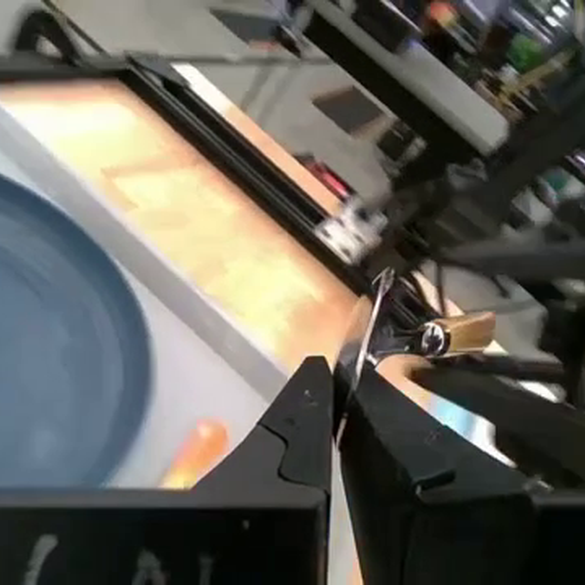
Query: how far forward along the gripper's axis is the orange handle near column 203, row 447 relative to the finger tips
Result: about 17.5 centimeters
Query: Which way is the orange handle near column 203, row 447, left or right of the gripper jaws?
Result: left
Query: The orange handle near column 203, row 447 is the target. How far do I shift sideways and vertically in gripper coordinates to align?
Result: 5.7 centimeters to the left, then 14.1 centimeters down
